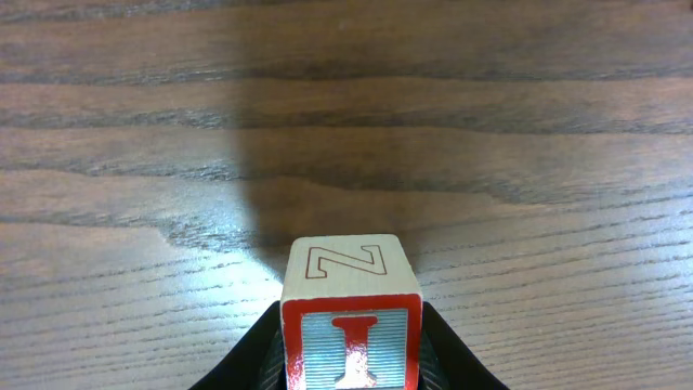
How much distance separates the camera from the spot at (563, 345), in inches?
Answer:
4.8 inches
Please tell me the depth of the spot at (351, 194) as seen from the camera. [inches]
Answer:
3.8 inches
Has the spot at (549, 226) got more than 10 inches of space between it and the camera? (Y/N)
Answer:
N
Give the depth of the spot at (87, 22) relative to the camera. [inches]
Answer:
3.0 inches
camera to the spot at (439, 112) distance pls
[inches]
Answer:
3.5 inches
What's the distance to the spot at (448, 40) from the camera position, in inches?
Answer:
3.3 inches
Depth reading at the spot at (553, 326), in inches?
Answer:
4.6 inches
